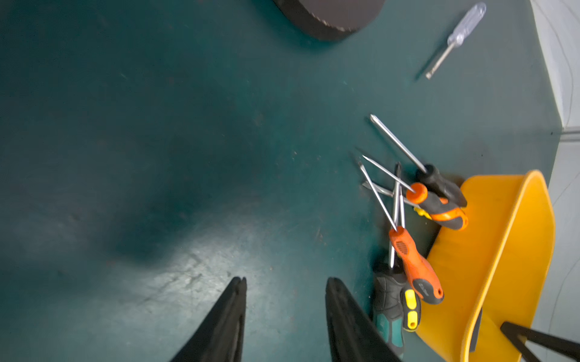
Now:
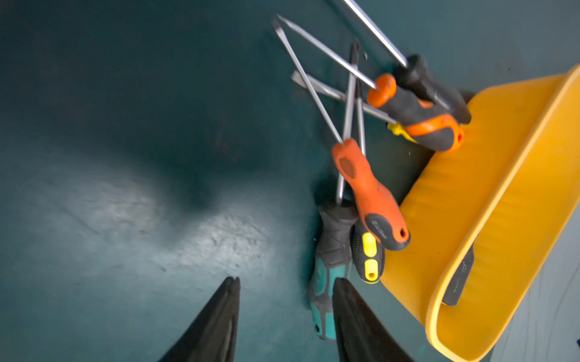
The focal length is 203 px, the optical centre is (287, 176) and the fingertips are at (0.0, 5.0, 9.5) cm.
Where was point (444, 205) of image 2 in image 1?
[459, 268]
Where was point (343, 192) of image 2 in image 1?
[394, 261]
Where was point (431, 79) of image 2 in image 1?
[441, 180]
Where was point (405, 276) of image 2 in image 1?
[439, 326]
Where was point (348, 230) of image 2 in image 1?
[400, 290]
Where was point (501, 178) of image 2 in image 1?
[495, 251]
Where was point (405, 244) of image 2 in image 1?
[441, 299]
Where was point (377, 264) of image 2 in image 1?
[417, 315]
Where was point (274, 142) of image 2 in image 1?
[347, 228]
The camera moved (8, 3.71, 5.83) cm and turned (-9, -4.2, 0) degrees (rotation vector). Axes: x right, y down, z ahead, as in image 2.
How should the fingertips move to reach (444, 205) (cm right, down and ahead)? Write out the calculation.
Same point in image 1: (459, 268)
Lens distortion: small
Without the rotation = (459, 268) rotated by (9, 4.2, 0) degrees = (475, 236)
Parallax in x = 475 - 444 = 31 px
Pixels from centre = 475 - 287 = 188 px
Depth = (focal length · move right - pixels from centre · move ahead) / parallax = (203 · 8 - 188 · 5.83) / 31 = (1624 - 1096.04) / 31 = 527.96 / 31 = 17.0 cm
Right of the camera = (x - centre x) · depth / focal length = (444 - 287) · 17.0 / 203 = 13.1 cm
Down from the camera = (y - centre y) · depth / focal length = (205 - 176) · 17.0 / 203 = 2.4 cm
From the fingertips = (right, down, depth) - fingertips = (13.1, 2.4, 17.0) - (0.0, 5.0, 9.5) = (13.1, -2.6, 7.5) cm
Between the fingers? no
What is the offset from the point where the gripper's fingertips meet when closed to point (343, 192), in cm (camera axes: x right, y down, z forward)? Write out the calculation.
Same point in image 1: (394, 261)
Lens distortion: small
Without the rotation = (394, 261) rotated by (9, 4.2, 0) degrees = (408, 228)
Parallax in x = 408 - 343 = 65 px
Pixels from centre = 408 - 287 = 121 px
Depth = (focal length · move right - pixels from centre · move ahead) / parallax = (203 · 8 - 121 · 5.83) / 65 = (1624 - 705.43) / 65 = 918.57 / 65 = 14.1 cm
Right of the camera = (x - centre x) · depth / focal length = (343 - 287) · 14.1 / 203 = 3.9 cm
Down from the camera = (y - centre y) · depth / focal length = (192 - 176) · 14.1 / 203 = 1.1 cm
From the fingertips = (right, down, depth) - fingertips = (3.9, 1.1, 14.1) - (0.0, 5.0, 9.5) = (3.9, -3.9, 4.6) cm
Between the fingers? no
